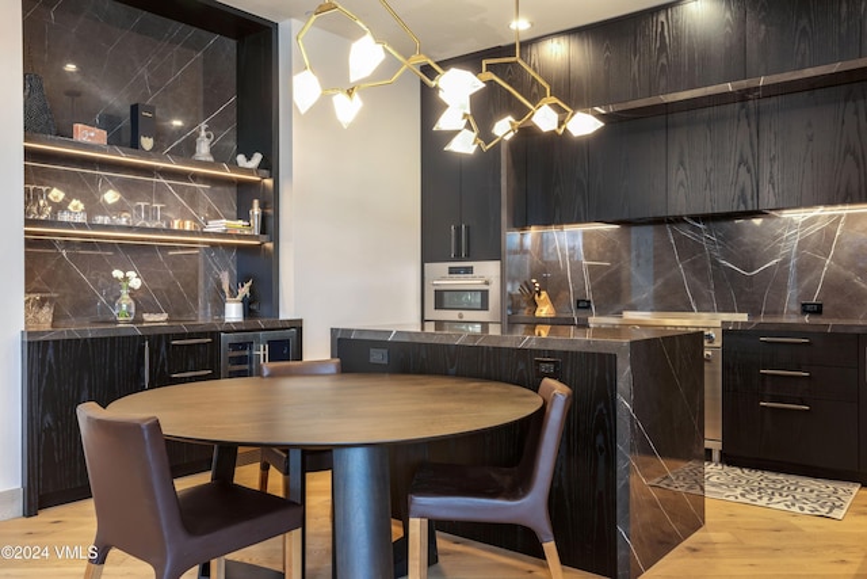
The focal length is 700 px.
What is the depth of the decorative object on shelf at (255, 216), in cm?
453.9
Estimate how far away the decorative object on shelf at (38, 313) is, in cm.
362.9
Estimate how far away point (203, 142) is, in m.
4.41
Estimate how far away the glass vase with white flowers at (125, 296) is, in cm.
403.5
